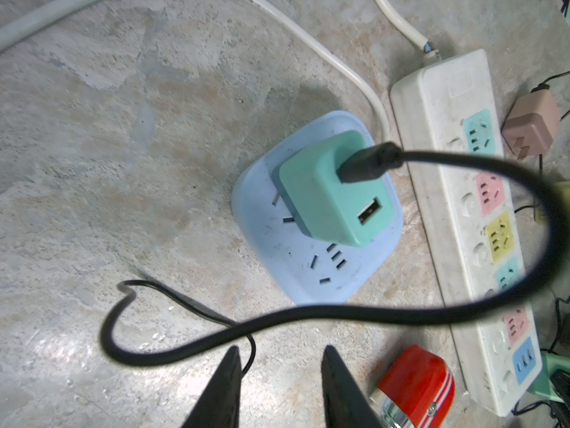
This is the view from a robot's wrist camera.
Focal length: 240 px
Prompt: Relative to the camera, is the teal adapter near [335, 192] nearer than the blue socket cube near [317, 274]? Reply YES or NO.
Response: YES

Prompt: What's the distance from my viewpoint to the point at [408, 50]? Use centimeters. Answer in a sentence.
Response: Relative to the camera, the point at [408, 50] sits at a depth of 20.4 centimeters.

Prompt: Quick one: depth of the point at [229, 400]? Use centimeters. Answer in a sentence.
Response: The point at [229, 400] lies at roughly 7.1 centimeters from the camera.

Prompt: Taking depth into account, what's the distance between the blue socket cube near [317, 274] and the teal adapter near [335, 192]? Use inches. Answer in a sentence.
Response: As the crow flies, the blue socket cube near [317, 274] to the teal adapter near [335, 192] is 2.6 inches.

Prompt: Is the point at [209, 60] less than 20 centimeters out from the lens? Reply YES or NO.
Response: YES

